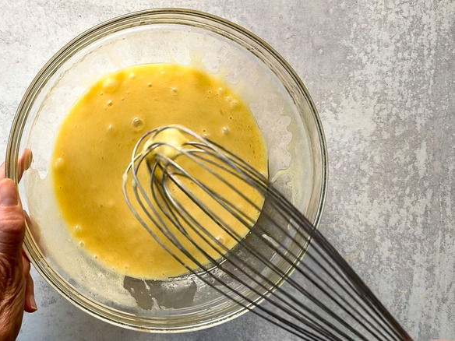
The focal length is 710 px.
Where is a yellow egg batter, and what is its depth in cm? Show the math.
Pixel: (114, 143)
Opposite edges: (75, 240), (202, 73)
Size in pixels = sqrt((202 - 75)^2 + (240 - 73)^2) = 210 px
Actual size: about 14.9 cm
Distance from the camera = focal length * actual size / size in pixels = 710 * 14.9 / 210 = 50.4 cm
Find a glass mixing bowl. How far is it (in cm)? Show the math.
Pixel: (139, 48)
Opposite edges: (61, 293), (246, 32)
Size in pixels = sqrt((246 - 61)^2 + (293 - 32)^2) = 320 px
Actual size: about 23.1 cm
Distance from the camera = focal length * actual size / size in pixels = 710 * 23.1 / 320 = 51.3 cm
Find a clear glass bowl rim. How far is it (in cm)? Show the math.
Pixel: (112, 29)
Opposite edges: (51, 283), (213, 15)
Size in pixels = sqrt((213 - 51)^2 + (283 - 15)^2) = 313 px
Actual size: about 21.8 cm
Distance from the camera = focal length * actual size / size in pixels = 710 * 21.8 / 313 = 49.5 cm
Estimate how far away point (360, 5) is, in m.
0.546
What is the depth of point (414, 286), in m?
0.543
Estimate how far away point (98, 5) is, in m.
0.541
